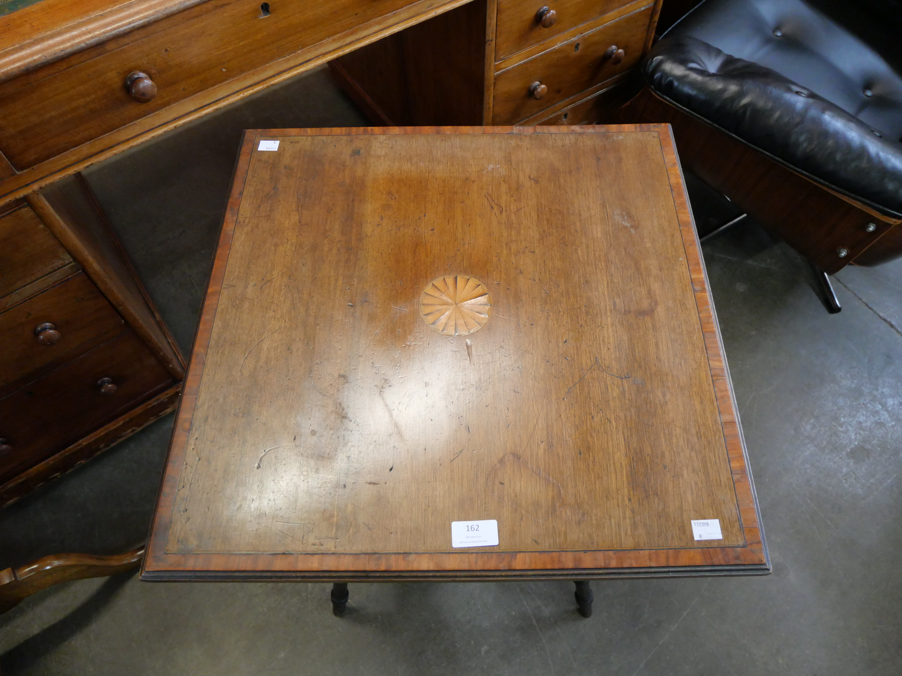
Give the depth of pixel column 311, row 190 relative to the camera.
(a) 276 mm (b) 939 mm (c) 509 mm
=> (b)
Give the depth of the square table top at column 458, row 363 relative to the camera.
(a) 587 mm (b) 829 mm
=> (b)
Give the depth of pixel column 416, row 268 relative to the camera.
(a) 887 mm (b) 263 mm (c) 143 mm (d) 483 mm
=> (a)
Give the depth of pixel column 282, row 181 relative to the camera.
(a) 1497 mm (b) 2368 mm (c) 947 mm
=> (c)
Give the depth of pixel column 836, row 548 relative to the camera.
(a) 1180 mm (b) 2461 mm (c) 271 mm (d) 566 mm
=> (a)
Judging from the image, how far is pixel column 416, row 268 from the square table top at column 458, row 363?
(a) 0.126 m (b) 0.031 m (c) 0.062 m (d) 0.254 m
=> (a)
